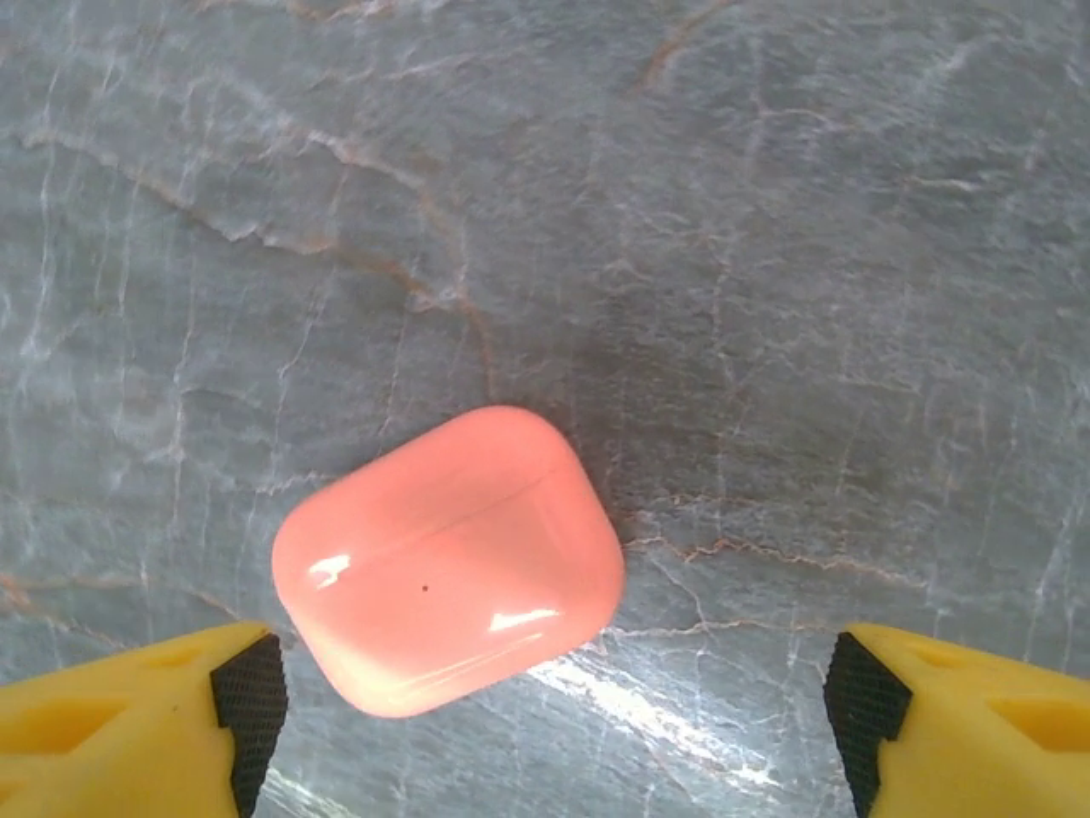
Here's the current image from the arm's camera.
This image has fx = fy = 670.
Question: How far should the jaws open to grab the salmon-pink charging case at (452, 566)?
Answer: Around 58 millimetres.

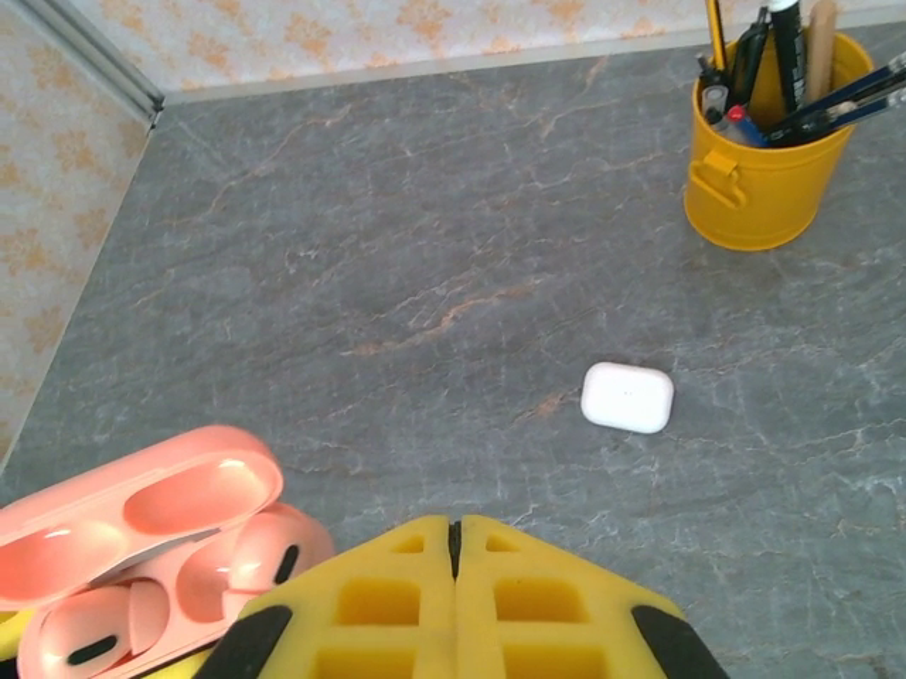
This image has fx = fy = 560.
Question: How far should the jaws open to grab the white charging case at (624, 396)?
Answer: Around 57 millimetres.

